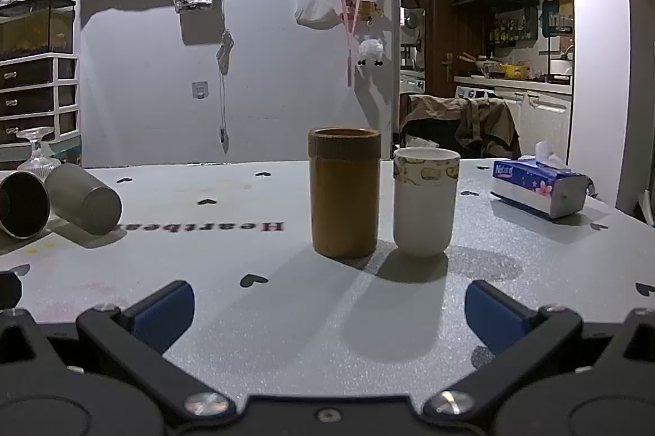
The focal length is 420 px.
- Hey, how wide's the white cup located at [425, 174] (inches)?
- 2.3 inches.
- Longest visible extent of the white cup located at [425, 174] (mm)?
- 104 millimeters.
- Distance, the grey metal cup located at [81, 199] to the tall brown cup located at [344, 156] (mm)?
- 296 millimeters.
